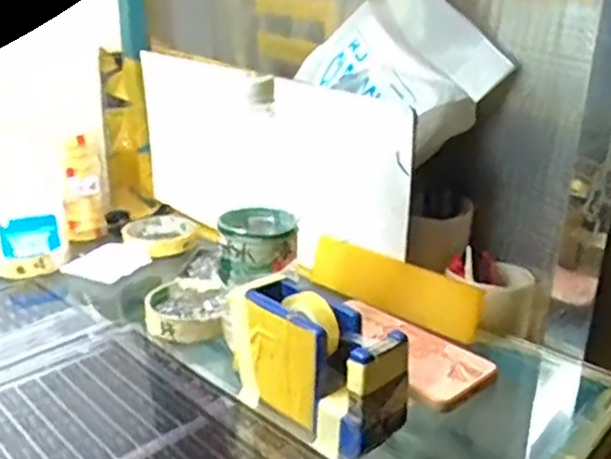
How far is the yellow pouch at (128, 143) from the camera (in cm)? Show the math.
Edge pixels: (122, 53), (136, 218)
Actual size ≈ 22.1 cm
Apparent size = √((136 - 122)² + (218 - 53)²) = 166 px
Focal length ≈ 660 px
Depth = focal length × actual size / apparent size = 660 × 22.1 / 166 = 87.9 cm
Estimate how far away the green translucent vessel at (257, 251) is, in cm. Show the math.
Edge pixels: (217, 229), (298, 229)
Actual size ≈ 6.6 cm
Apparent size = 298 - 217 = 81 px
Depth = focal length × actual size / apparent size = 660 × 6.6 / 81 = 53.8 cm
